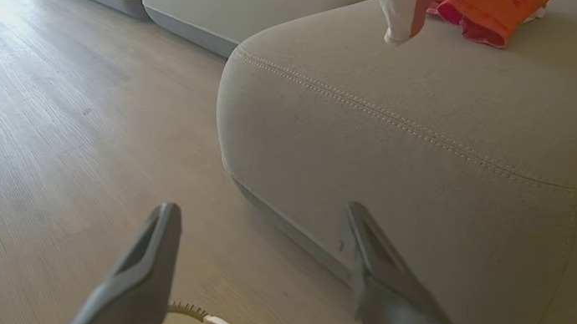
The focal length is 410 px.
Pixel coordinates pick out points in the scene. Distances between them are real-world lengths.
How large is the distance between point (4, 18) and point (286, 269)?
1865 mm

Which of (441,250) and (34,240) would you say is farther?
(34,240)

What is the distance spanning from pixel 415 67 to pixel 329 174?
0.164 m

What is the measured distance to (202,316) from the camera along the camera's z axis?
433 mm

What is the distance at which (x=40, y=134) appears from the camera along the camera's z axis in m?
1.018

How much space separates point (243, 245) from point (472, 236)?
16.96 inches

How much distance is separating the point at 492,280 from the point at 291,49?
379mm

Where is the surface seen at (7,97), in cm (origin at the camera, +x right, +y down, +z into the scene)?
(-83.6, -19.4, 117.4)

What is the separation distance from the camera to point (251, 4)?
1116 mm

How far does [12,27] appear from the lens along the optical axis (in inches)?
65.97

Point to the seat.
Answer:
[449,118]

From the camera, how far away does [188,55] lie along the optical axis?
1.432 m

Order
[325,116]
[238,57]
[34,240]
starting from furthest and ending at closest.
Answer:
[34,240] > [238,57] > [325,116]

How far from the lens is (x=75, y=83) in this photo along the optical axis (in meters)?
1.249

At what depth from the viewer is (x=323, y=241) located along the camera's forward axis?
1.912 feet

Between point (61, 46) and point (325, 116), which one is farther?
point (61, 46)

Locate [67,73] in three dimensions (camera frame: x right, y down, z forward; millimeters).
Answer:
(-726, -290, 1309)

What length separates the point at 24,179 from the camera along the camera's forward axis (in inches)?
34.16
